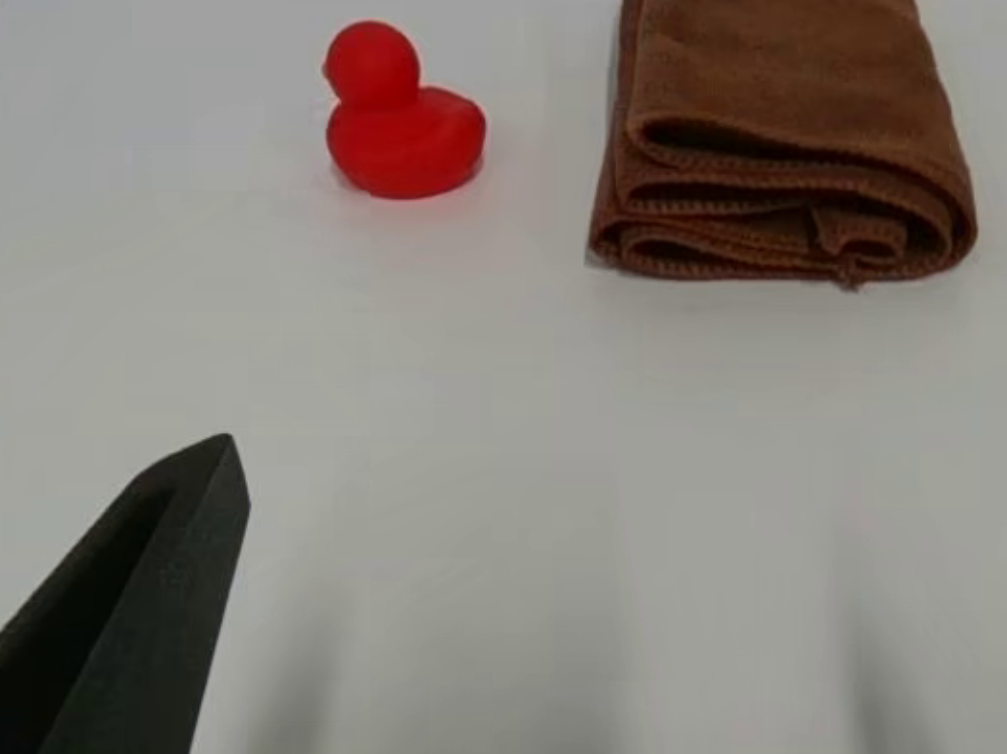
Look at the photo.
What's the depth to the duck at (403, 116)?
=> 35.7 cm.
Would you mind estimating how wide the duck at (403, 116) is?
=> 3.6 cm.
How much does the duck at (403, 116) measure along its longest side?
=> 5.1 cm.
